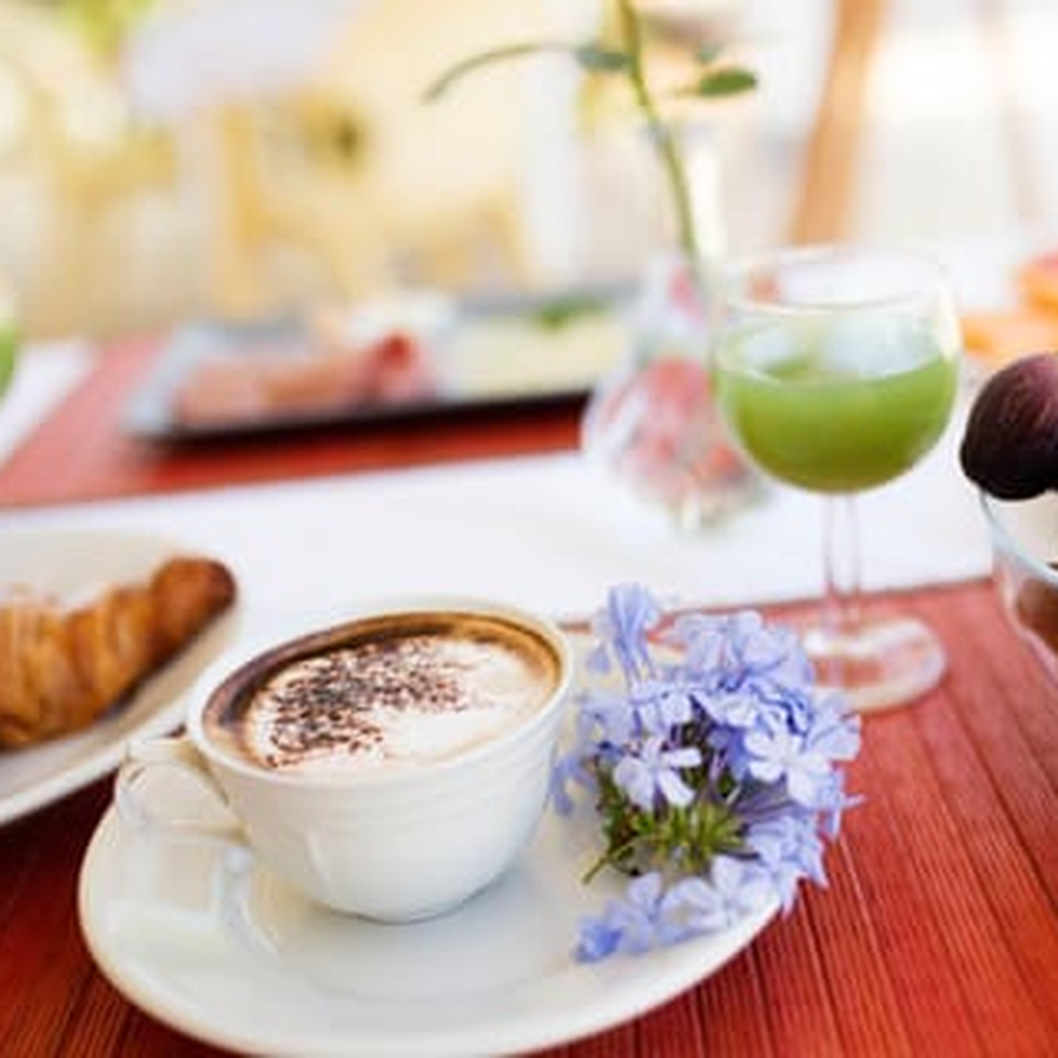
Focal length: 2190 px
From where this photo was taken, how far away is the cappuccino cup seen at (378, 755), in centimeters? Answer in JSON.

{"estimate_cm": 55.7}

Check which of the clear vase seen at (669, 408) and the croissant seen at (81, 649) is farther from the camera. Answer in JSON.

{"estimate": "clear vase"}

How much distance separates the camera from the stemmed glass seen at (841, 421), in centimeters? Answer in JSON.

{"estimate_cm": 68.0}

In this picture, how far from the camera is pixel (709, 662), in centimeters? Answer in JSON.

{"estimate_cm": 58.7}

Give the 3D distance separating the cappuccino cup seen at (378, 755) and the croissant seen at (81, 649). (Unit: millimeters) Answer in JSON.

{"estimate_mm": 164}

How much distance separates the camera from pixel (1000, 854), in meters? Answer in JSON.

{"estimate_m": 0.601}

